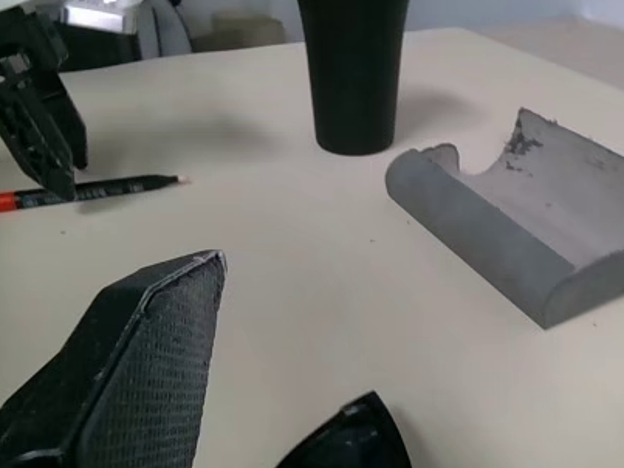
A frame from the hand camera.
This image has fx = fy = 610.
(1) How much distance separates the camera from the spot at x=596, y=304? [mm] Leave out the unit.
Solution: 276
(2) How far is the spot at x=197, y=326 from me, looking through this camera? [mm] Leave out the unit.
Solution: 91
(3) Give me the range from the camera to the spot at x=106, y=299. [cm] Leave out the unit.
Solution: 7.8
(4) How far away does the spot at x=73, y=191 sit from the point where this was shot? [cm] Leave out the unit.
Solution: 38.7
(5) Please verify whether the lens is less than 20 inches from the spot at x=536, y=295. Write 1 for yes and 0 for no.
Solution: 1
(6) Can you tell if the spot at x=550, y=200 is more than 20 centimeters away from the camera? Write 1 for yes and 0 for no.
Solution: 1
